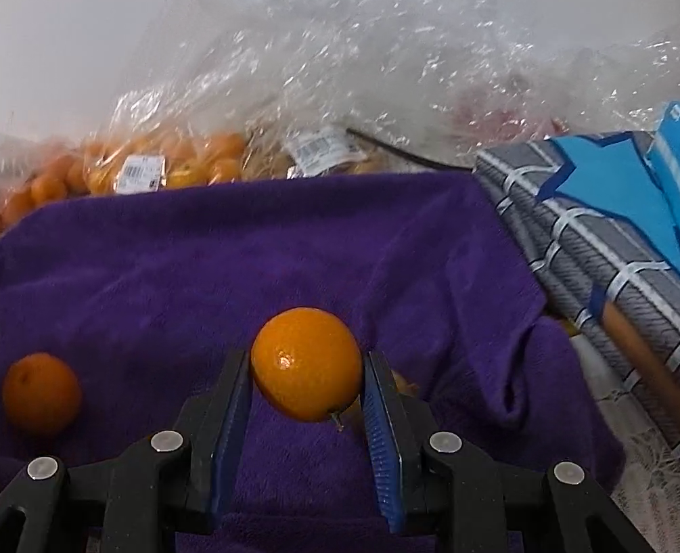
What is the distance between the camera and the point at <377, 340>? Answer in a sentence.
In camera coordinates, the point at <377, 340> has a depth of 194 millimetres.
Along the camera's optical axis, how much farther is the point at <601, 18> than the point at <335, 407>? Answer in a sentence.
With the point at <335, 407> set to zero depth, the point at <601, 18> sits at 212 millimetres.
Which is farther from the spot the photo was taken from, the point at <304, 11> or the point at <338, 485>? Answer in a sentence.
As for the point at <304, 11> and the point at <338, 485>, the farther away is the point at <304, 11>.
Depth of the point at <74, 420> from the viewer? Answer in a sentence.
The distance between the lens and the point at <74, 420> is 158 millimetres.
